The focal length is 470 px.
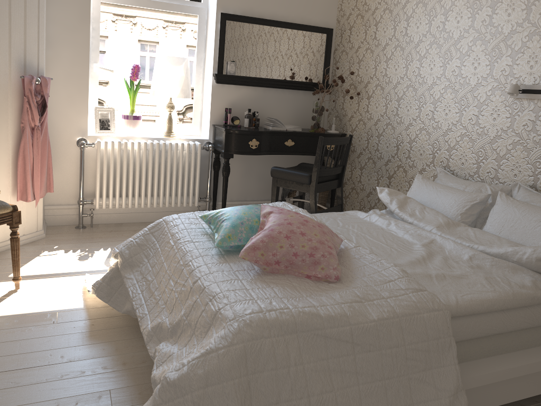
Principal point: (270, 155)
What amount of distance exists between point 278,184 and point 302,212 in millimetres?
1120

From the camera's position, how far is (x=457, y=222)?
230cm

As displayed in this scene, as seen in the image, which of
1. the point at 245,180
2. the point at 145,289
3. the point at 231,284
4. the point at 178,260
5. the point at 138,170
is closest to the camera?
the point at 231,284

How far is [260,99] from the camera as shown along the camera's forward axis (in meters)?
4.05

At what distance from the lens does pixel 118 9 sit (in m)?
3.72

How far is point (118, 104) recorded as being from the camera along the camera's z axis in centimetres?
384

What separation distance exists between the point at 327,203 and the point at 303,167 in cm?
80

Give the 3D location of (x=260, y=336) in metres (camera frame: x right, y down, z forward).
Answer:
(-0.03, 0.49, 1.26)

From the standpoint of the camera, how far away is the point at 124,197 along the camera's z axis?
3.56 meters

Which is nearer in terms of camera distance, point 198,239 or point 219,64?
point 198,239

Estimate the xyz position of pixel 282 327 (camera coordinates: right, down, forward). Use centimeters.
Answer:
(3, 48, 129)

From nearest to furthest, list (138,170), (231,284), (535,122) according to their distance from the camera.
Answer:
(231,284) < (535,122) < (138,170)

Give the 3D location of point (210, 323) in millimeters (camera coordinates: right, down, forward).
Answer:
(-176, 493, 1370)

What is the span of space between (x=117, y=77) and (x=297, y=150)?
5.20 ft

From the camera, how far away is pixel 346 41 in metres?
4.06

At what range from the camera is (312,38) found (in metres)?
4.15

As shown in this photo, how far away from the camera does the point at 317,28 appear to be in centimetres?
414

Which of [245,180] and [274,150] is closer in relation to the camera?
[274,150]

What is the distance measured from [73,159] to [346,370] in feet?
9.38

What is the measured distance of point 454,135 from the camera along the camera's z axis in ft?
9.55

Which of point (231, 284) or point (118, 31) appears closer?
point (231, 284)

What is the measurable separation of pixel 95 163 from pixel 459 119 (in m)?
2.64

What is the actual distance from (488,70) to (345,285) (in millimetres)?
1771
